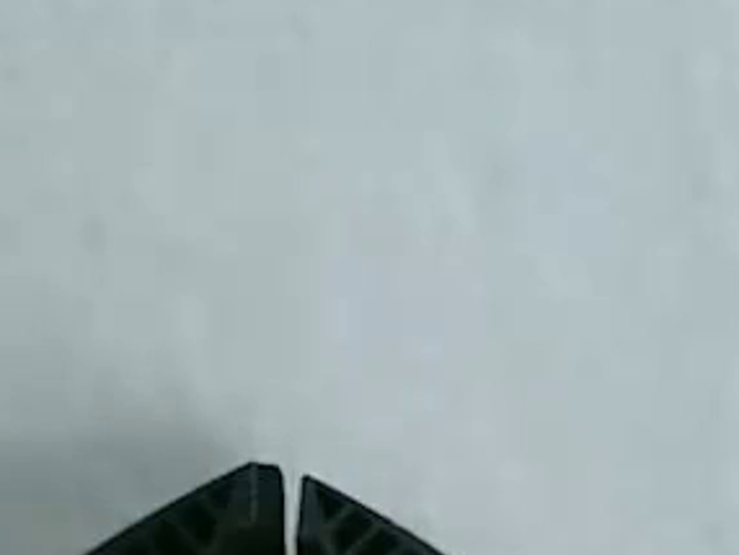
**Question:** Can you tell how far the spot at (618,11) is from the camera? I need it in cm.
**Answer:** 18.7

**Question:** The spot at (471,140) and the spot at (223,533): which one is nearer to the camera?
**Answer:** spot at (223,533)

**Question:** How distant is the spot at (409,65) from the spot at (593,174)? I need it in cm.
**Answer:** 3.3

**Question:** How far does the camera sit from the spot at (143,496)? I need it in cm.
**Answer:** 16.3

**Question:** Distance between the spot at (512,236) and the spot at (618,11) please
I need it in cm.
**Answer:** 4.0

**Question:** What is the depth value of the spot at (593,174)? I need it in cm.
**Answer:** 18.3

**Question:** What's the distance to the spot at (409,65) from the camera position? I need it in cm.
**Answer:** 17.9

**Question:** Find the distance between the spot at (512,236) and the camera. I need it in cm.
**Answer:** 18.0

